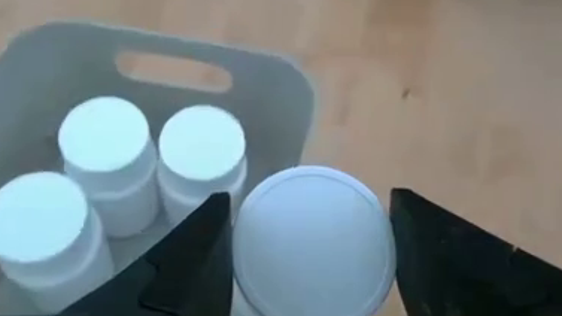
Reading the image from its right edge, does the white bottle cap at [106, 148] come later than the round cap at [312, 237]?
yes

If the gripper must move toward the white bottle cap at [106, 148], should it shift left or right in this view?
left

